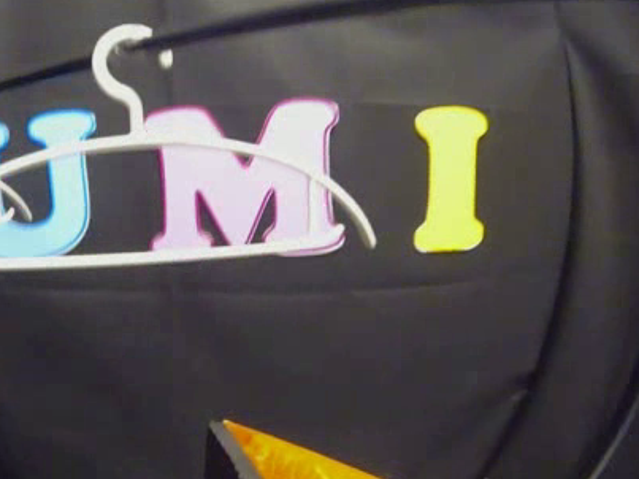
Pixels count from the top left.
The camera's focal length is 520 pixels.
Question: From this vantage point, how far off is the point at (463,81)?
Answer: approx. 0.962 meters

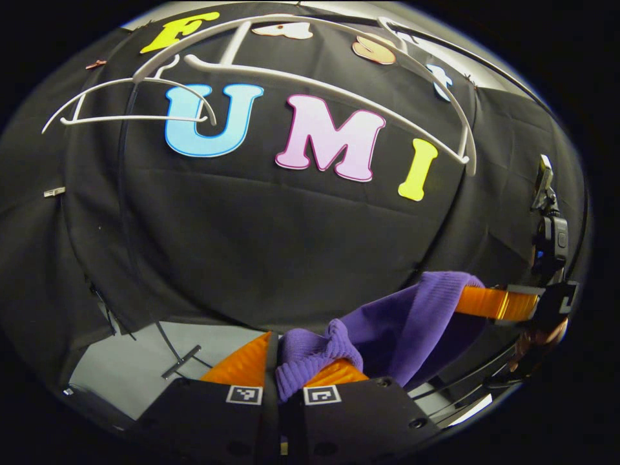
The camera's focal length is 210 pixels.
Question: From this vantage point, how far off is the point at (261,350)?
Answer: approx. 0.100 meters

